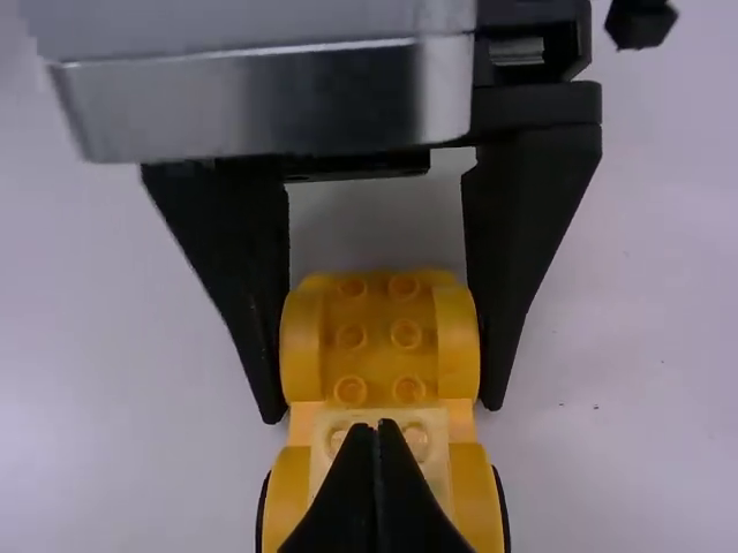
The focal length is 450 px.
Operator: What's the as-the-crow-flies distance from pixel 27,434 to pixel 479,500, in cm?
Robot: 14.6 cm
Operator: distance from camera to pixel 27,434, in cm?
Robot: 14.9 cm
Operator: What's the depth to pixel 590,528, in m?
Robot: 0.128 m
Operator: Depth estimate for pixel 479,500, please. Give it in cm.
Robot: 10.4 cm
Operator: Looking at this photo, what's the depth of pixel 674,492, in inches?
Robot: 5.2 in
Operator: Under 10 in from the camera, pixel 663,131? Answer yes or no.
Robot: yes
